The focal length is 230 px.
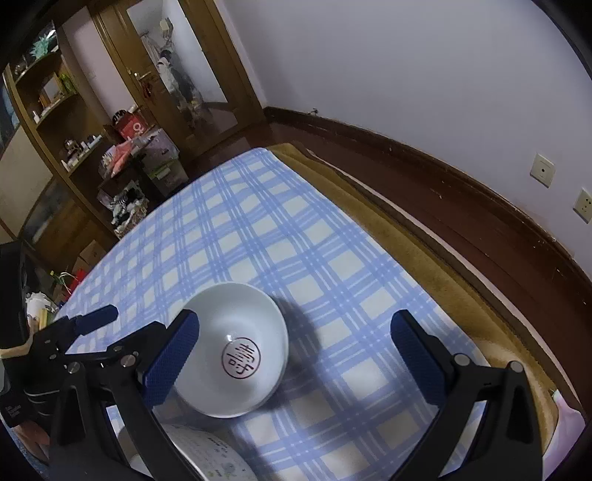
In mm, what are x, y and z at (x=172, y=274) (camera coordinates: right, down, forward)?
(-172, 40, 288)

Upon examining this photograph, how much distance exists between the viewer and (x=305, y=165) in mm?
390

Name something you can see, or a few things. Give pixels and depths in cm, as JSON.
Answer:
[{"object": "cloth", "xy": [296, 241], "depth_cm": 26.8}, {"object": "bowl", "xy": [241, 333], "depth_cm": 20.7}]

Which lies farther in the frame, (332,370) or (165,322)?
(165,322)

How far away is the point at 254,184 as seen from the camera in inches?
14.69

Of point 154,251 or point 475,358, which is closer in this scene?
point 475,358

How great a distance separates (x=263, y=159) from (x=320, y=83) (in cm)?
100.2

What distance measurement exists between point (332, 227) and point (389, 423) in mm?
215

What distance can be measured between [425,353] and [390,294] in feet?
0.438

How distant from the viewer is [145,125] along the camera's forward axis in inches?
50.09

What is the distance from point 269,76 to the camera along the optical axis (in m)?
1.418

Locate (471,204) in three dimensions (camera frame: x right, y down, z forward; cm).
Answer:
(70.4, -16.3, 70.2)

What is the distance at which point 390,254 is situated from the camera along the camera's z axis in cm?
22.6

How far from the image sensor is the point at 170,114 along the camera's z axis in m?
1.434

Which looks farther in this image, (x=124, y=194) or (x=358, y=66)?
(x=124, y=194)

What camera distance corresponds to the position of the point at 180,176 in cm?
147.1

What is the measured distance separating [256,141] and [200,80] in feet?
2.580

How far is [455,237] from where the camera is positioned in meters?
0.671
